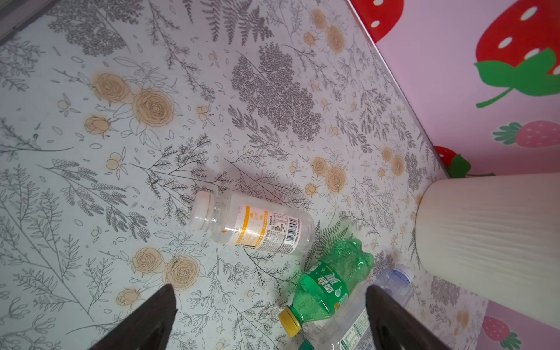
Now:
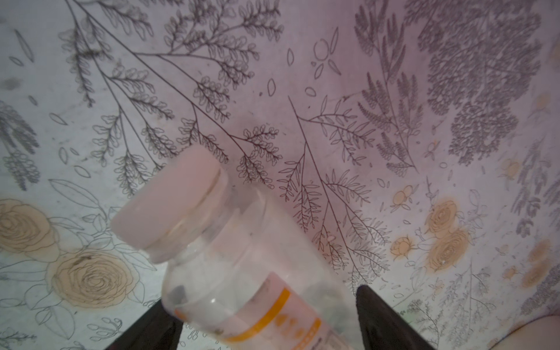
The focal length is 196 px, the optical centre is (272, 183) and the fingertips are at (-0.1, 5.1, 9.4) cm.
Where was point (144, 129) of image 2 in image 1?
[180, 197]
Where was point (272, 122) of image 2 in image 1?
[222, 169]
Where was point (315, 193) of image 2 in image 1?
[254, 186]
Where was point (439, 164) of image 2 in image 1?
[300, 147]
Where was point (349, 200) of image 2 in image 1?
[270, 181]
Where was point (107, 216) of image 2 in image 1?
[177, 238]
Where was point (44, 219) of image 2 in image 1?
[155, 251]
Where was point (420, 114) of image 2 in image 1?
[277, 135]
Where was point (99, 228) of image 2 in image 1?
[176, 245]
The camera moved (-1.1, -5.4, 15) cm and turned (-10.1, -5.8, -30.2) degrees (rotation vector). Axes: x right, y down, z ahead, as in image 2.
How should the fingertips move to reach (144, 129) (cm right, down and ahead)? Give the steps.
Same point in image 1: (180, 197)
Lens distortion: small
With the camera's turn undone = (180, 197) rotated by (10.1, 5.8, 30.2) degrees = (215, 122)
Disparity in x = 215 - 144 = 71 px
Pixels from centre = 215 - 272 = -57 px
Depth = (focal length * move right - pixels from centre * move ahead) / disparity = (196 * (-1.1) - (-57) * 15) / 71 = (-215.6 - (-855)) / 71 = 639.4 / 71 = 9.0 cm
Right of the camera ≈ -5.8 cm
Down from the camera ≈ -2.3 cm
Offset = (right, down, depth) - fingertips = (-5.8, -2.3, 9.0) - (-0.1, 5.1, 9.4) = (-5.7, -7.4, -0.4) cm
Would the fingertips close on that exact spot? no
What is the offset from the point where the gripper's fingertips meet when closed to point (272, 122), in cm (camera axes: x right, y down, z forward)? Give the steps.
Same point in image 1: (222, 169)
Lens distortion: small
With the camera's turn undone = (222, 169) rotated by (10.1, 5.8, 30.2) degrees = (263, 117)
Disparity in x = 263 - 272 = -9 px, too small to triangulate
Depth by eye ≈ 10.1 cm
Right of the camera = (x - centre x) * depth / focal length = (272 - 272) * 10.1 / 196 = 0.0 cm
Down from the camera = (y - centre y) * depth / focal length = (122 - 183) * 10.1 / 196 = -3.1 cm
Offset = (right, down, depth) - fingertips = (0.0, -3.1, 10.1) - (-0.1, 5.1, 9.4) = (0.1, -8.2, 0.7) cm
Would the fingertips close on that exact spot? no
